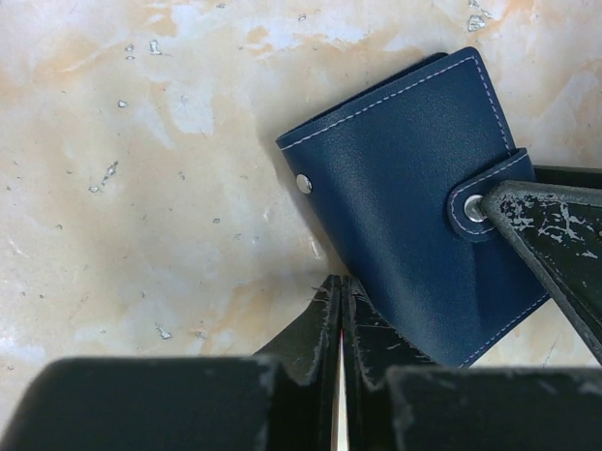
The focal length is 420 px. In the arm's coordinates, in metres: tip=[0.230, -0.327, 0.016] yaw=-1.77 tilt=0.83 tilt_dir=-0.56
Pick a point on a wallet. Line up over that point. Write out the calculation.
Wallet: pixel (402, 155)
Where the gripper would land: (336, 283)
Gap right in the image ≈ 0.015 m
Gap up in the image ≈ 0.045 m
Image right, in the arm's axes = (cos(yaw), sin(yaw)) = (cos(-1.77), sin(-1.77)) = (-0.198, -0.980)
Image up, in the arm's axes = (-sin(yaw), cos(yaw)) = (0.980, -0.198)
Move = gap right · image right + gap up · image up = 0.015 · (-0.198, -0.980) + 0.045 · (0.980, -0.198) = (0.041, -0.024) m
Target = tip + move = (0.230, -0.327) + (0.041, -0.024) = (0.271, -0.351) m
Distance to move = √(0.041² + (-0.024)²) = 0.048 m
Already lined up (within 0.02 m)? 0.048 ≥ 0.02, so no
